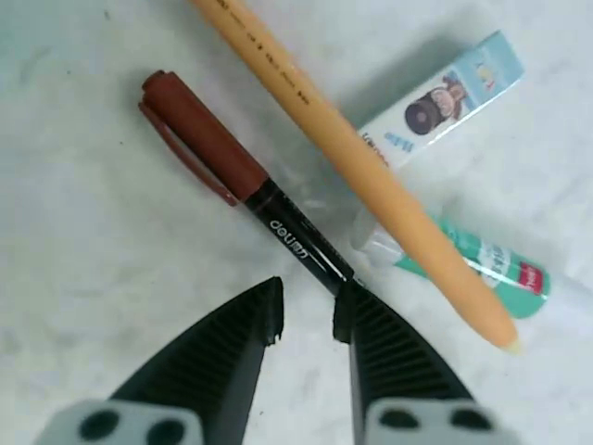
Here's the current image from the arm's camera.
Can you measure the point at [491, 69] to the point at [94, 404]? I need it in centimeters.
12.3
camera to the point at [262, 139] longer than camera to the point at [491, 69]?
Yes
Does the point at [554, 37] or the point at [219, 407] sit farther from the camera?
point at [554, 37]
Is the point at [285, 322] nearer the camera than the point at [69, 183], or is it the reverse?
point at [69, 183]
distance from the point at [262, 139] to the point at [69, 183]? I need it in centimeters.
6.3
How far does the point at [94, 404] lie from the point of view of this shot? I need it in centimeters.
7.6
